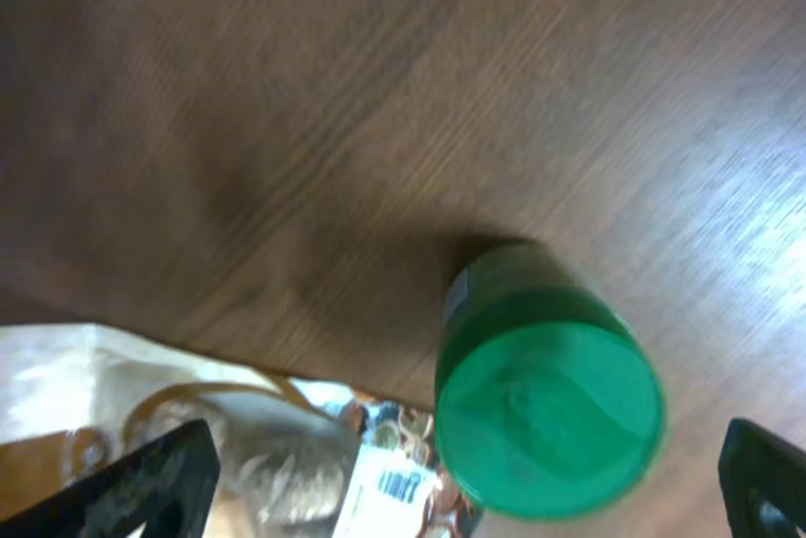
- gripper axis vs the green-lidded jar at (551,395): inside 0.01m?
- No
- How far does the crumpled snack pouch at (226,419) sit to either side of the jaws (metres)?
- Left by 0.106m
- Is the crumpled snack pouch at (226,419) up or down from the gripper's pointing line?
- Down
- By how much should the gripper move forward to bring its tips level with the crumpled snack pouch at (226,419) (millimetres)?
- Approx. 87mm
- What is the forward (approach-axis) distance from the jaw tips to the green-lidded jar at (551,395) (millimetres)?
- Approx. 33mm
